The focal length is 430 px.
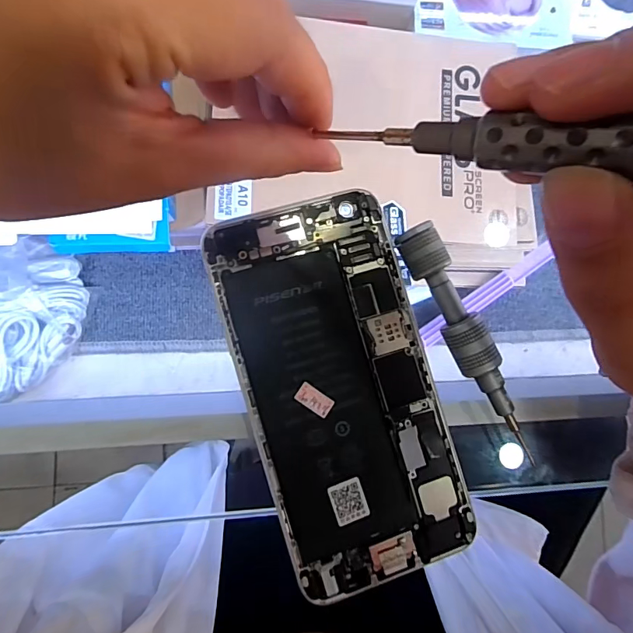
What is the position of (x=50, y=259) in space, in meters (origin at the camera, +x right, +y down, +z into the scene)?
(-0.249, -0.053, 0.402)

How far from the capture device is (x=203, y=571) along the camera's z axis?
0.687ft

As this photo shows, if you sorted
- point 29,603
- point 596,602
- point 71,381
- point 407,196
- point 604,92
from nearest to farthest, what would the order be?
point 604,92 < point 29,603 < point 596,602 < point 407,196 < point 71,381

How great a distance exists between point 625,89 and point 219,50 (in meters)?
0.068

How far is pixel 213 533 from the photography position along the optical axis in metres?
0.232

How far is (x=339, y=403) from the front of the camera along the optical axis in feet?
0.583

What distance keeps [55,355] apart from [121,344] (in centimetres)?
5.8

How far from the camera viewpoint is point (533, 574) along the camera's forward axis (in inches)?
11.97

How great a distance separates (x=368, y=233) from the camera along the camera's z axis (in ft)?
0.608

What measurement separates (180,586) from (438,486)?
0.125 meters

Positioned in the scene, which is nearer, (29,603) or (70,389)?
(29,603)

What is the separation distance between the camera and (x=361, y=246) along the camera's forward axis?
185 millimetres

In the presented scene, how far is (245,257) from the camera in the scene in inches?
6.98

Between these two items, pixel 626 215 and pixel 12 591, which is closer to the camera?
pixel 626 215

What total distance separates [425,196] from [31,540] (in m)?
0.364

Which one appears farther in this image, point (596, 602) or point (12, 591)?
point (596, 602)

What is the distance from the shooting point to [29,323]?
387mm

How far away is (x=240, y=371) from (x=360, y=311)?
0.055 m

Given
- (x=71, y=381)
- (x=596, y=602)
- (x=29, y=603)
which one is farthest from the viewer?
(x=71, y=381)

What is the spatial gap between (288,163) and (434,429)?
0.125m

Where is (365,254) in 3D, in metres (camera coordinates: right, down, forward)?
(0.021, -0.026, 0.184)

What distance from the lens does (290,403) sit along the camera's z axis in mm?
174

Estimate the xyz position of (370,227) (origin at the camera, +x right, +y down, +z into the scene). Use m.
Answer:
(0.023, -0.038, 0.185)
